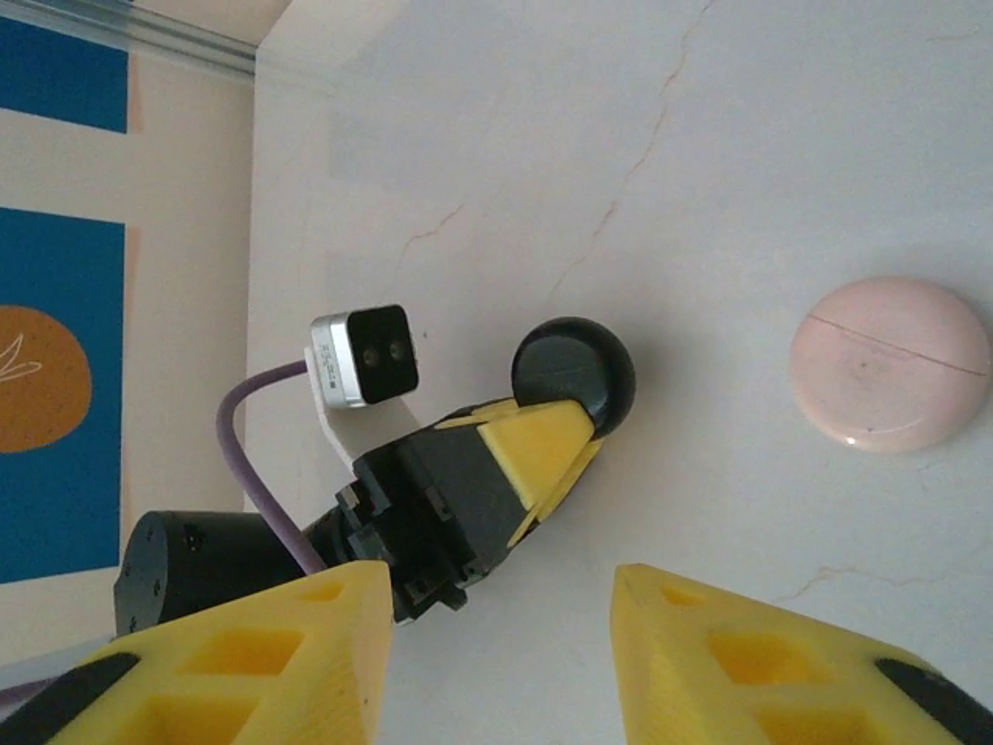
the pink round case at x=888, y=365 left or right of hand: right
the pink round case at x=888, y=365 forward separation from the gripper tips along the tool axis (millimeters): 79
